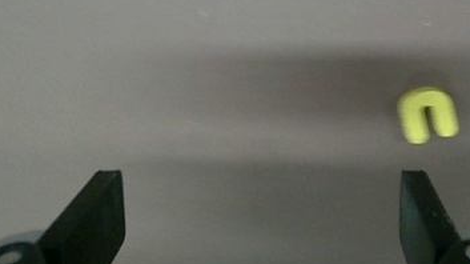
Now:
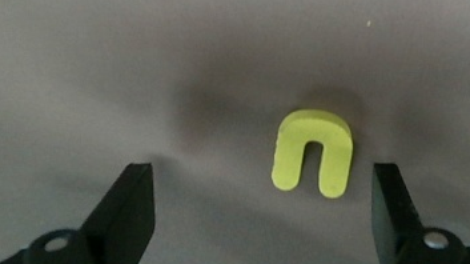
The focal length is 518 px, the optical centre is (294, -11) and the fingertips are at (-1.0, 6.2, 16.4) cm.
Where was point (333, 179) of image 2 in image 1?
[448, 125]
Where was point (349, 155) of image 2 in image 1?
[451, 106]
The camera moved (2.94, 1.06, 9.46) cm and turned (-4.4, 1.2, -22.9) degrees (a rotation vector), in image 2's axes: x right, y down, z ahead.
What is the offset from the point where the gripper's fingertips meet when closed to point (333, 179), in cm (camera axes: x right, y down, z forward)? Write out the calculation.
Match in image 1: (448, 125)
Lens distortion: small
Corrected for the turn = (448, 125) rotated by (4.4, -1.2, 22.9) degrees = (378, 129)
Shift in y = 129 - 179 = -50 px
Pixels from centre = 129 - (-11) = 140 px
Depth = (focal length * move down - pixels from centre * move ahead) / shift = (518 * 1.06 - 140 * 9.46) / (-50) = (549.08 - 1324.4) / (-50) = -775.32 / (-50) = 15.5 cm
Right of the camera = (x - centre x) * depth / focal length = (333 - 294) * 15.5 / 518 = 1.2 cm
Down from the camera = (y - centre y) * depth / focal length = (179 - (-11)) * 15.5 / 518 = 5.7 cm
From the fingertips = (right, down, depth) - fingertips = (1.2, 5.7, 15.5) - (-1.0, 6.2, 16.4) = (2.2, -0.5, -0.9) cm
Between the fingers? maybe
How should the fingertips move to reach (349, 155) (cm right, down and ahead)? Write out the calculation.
Match in image 1: (451, 106)
Lens distortion: small
Corrected for the turn = (451, 106) rotated by (4.4, -1.2, 22.9) degrees = (388, 114)
Shift in y = 114 - 155 = -41 px
Pixels from centre = 114 - (-11) = 125 px
Depth = (focal length * move down - pixels from centre * move ahead) / shift = (518 * 1.06 - 125 * 9.46) / (-41) = (549.08 - 1182.5) / (-41) = -633.42 / (-41) = 15.4 cm
Right of the camera = (x - centre x) * depth / focal length = (349 - 294) * 15.4 / 518 = 1.6 cm
Down from the camera = (y - centre y) * depth / focal length = (155 - (-11)) * 15.4 / 518 = 4.9 cm
From the fingertips = (right, down, depth) - fingertips = (1.6, 4.9, 15.4) - (-1.0, 6.2, 16.4) = (2.6, -1.3, -1.0) cm
Between the fingers? maybe
